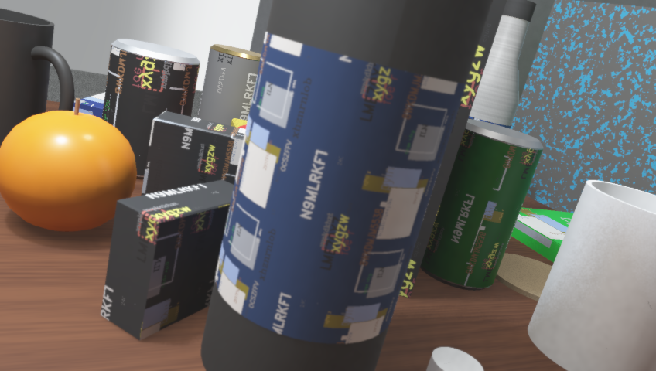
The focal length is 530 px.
Tell me the distance between the can at (228, 84) and the mug at (29, 69). I need it in centimetres. Use a full sentence.
The segment joining the can at (228, 84) and the mug at (29, 69) has a length of 24.8 cm.
The spot at (374, 60) — depth? I need it in centimetres. Use a full sentence.
Looking through the camera, the spot at (374, 60) is about 18.9 cm away.
What's the camera depth reading for the mug at (29, 69)? I need it in centimetres. Use a full sentence.
Measured from the camera, the mug at (29, 69) is 41.0 cm away.
Is the can at (228, 84) more in the foreground than the spot at (461, 110)? (Y/N)
N
